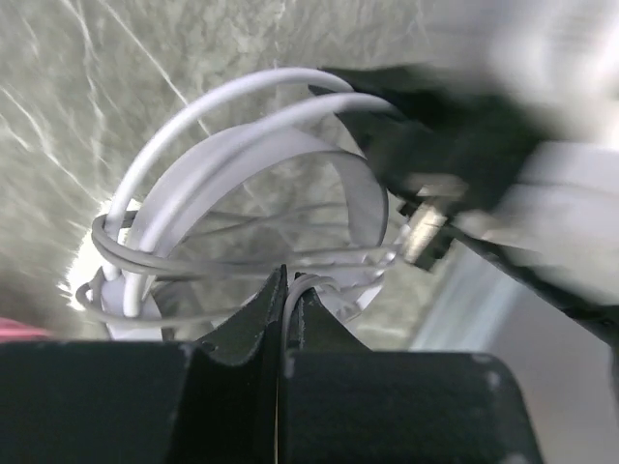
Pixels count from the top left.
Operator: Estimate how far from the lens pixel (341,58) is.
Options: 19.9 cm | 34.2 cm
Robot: 34.2 cm
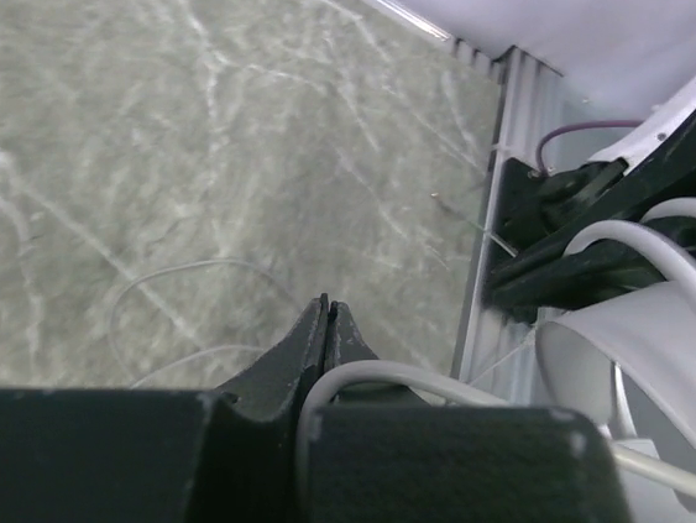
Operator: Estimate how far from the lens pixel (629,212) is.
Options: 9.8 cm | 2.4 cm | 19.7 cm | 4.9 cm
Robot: 19.7 cm
